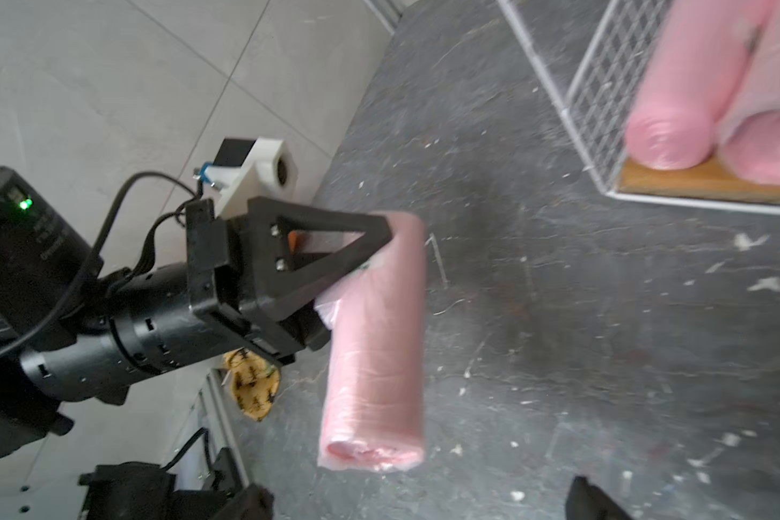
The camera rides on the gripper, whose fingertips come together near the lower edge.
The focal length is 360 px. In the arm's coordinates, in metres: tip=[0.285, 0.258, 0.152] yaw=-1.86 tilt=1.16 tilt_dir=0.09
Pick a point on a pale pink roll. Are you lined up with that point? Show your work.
Pale pink roll: at (377, 350)
Going straight down, the gripper lands at: (606, 518)
Offset right in the picture ~ -0.058 m
Offset up in the picture ~ 0.065 m
Picture right, in the arm's axes = (cos(yaw), sin(yaw)) = (cos(-1.86), sin(-1.86)) = (-0.285, -0.958)
Picture up, in the arm's axes = (-sin(yaw), cos(yaw)) = (0.958, -0.285)
Move = offset right * picture right + offset up * picture up = -0.058 * (-0.285, -0.958) + 0.065 * (0.958, -0.285) = (0.079, 0.037) m
Goal = tip + move = (0.285, 0.258) + (0.079, 0.037) = (0.364, 0.295) m
Distance to move = sqrt(0.079**2 + 0.037**2) = 0.087 m
Lined up (within 0.02 m)? 0.087 >= 0.02, so no
